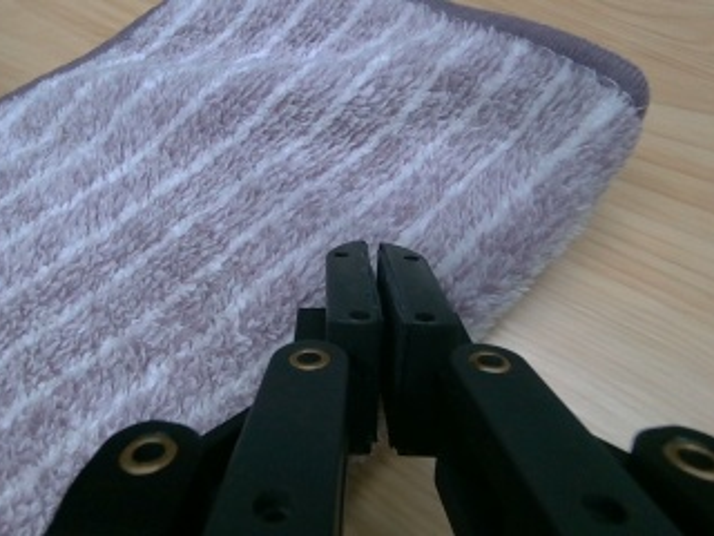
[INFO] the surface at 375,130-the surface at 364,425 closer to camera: The surface at 364,425.
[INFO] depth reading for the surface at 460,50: 14.5 cm.
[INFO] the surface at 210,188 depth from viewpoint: 11.9 cm.
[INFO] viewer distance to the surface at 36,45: 16.5 cm.
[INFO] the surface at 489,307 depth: 10.0 cm.
